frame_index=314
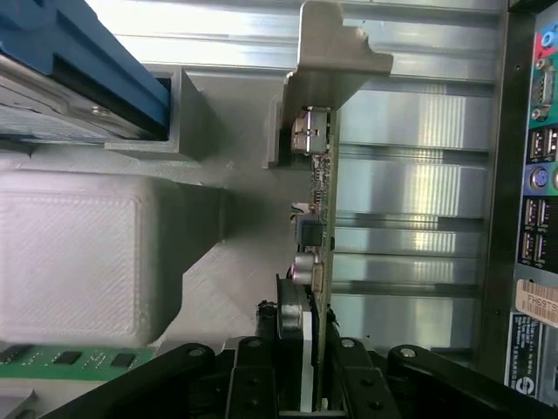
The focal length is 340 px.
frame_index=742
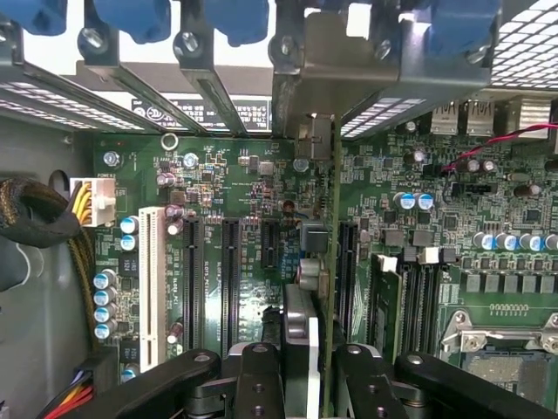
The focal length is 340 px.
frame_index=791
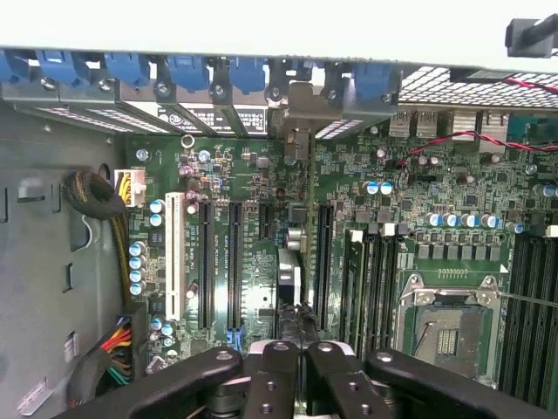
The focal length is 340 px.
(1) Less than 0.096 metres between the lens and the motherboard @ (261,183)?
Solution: No.
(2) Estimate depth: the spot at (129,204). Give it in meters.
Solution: 0.212
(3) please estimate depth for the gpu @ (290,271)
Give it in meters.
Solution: 0.172
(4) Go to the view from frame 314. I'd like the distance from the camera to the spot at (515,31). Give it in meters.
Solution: 0.179
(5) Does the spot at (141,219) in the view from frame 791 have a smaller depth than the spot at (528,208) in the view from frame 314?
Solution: No.
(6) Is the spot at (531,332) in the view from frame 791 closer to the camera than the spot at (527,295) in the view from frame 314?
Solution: No.
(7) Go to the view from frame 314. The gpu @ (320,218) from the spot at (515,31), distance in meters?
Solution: 0.155
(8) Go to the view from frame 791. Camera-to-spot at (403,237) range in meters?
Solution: 0.229
